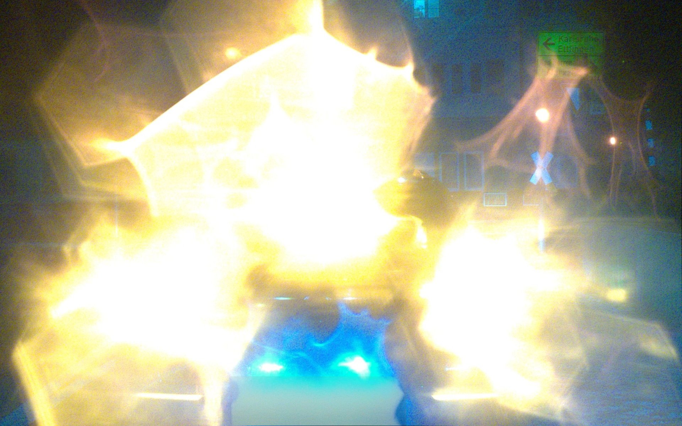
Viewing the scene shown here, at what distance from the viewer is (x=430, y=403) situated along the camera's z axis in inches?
193

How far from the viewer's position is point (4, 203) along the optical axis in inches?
2003

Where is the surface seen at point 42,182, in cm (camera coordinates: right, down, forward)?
(-1233, -109, 5068)

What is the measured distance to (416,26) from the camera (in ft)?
162

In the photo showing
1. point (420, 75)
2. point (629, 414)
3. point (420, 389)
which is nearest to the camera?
point (420, 389)

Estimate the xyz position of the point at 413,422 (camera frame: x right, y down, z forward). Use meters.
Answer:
(0.30, 0.85, 4.86)

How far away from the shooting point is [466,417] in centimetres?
489

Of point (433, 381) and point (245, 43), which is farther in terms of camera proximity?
point (245, 43)

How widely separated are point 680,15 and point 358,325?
28.4 feet

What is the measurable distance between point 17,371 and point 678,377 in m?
5.53

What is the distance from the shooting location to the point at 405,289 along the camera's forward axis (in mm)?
4911

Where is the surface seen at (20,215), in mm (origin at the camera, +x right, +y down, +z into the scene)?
(-13296, 268, 50864)

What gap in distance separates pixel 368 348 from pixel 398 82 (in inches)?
1766

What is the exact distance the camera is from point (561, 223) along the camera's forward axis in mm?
26451

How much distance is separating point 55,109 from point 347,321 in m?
63.2

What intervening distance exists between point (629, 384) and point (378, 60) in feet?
136

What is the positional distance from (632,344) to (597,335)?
587 mm

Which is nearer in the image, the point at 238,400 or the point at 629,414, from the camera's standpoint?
the point at 238,400

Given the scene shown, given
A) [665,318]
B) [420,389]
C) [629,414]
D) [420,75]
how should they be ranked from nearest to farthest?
[420,389] < [629,414] < [665,318] < [420,75]

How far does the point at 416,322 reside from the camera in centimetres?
491

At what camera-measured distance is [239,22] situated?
50.5m

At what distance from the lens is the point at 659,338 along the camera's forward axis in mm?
11493

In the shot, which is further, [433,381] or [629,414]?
[629,414]
